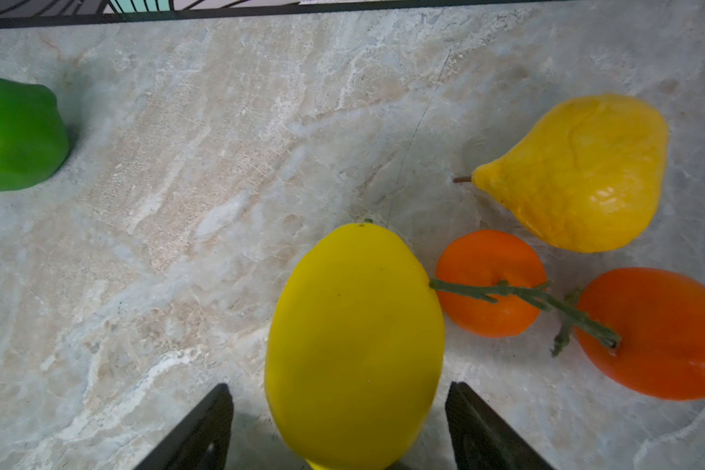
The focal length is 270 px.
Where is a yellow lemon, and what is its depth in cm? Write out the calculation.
Location: (353, 339)
Edges: (270, 331), (439, 378)
Size in pixels = √((439 - 270)² + (378 - 331)²) = 175 px
True size ≈ 6.0 cm
Depth = focal length · true size / size in pixels = 270 · 6.0 / 175 = 9.3 cm
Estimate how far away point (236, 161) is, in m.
0.169
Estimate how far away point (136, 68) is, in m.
0.193
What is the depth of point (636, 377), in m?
0.098
